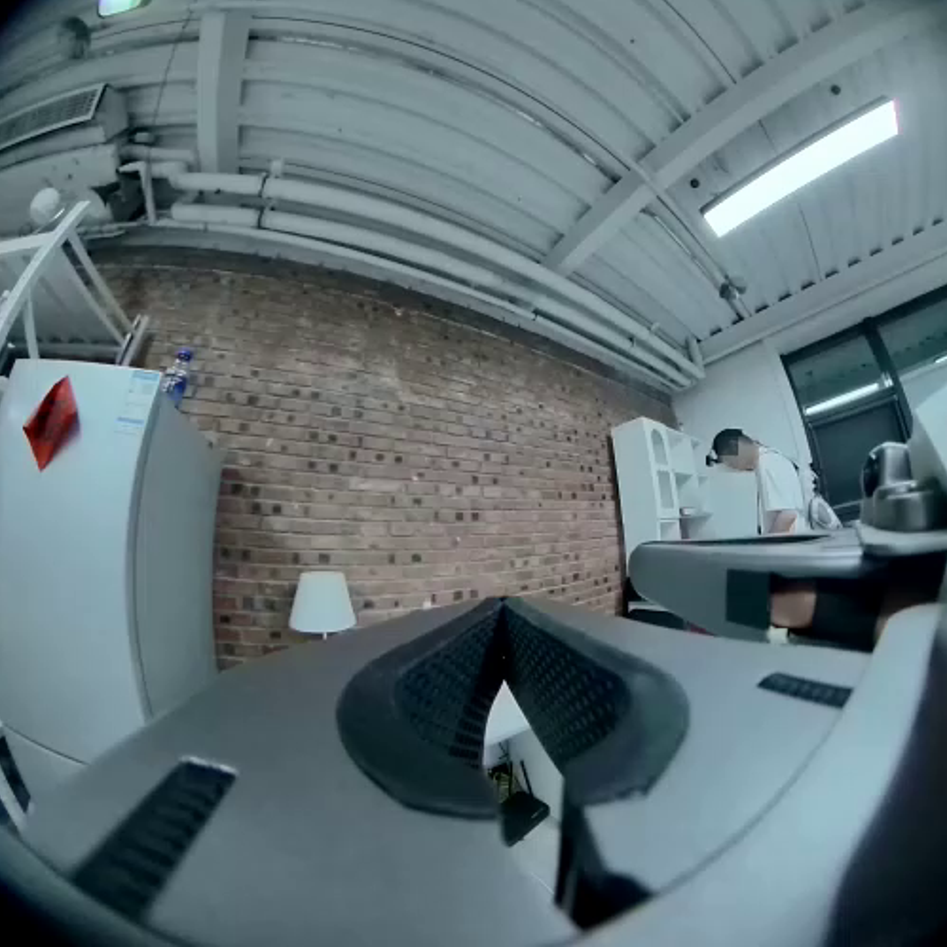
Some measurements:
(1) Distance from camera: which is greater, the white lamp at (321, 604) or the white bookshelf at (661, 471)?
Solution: The white bookshelf
